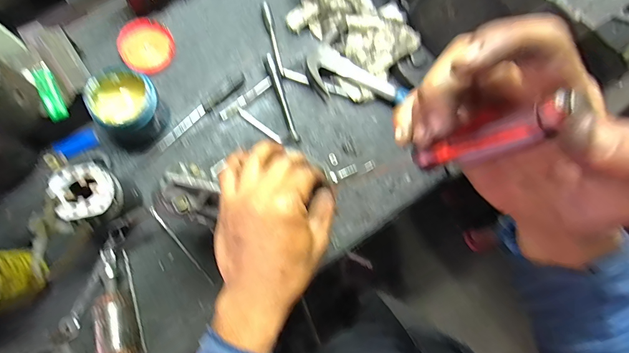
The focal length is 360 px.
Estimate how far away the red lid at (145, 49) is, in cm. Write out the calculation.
Edge pixels: (116, 45), (176, 45)
Real size ~ 10.3 cm
Apparent size = 176 - 116 = 60 px
Depth = focal length * real size / apparent size = 360 * 10.3 / 60 = 61.8 cm
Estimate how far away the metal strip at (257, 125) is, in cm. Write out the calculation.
Edge pixels: (238, 110), (281, 143)
Real size ~ 8.9 cm
Apparent size = sqrt((281 - 238)**2 + (143 - 110)**2) = 54 px
Depth = focal length * real size / apparent size = 360 * 8.9 / 54 = 59.3 cm
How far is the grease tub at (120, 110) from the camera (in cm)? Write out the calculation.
Edge pixels: (106, 70), (145, 148)
Real size ~ 13.0 cm
Apparent size = sqrt((145 - 106)**2 + (148 - 70)**2) = 87 px
Depth = focal length * real size / apparent size = 360 * 13.0 / 87 = 53.8 cm
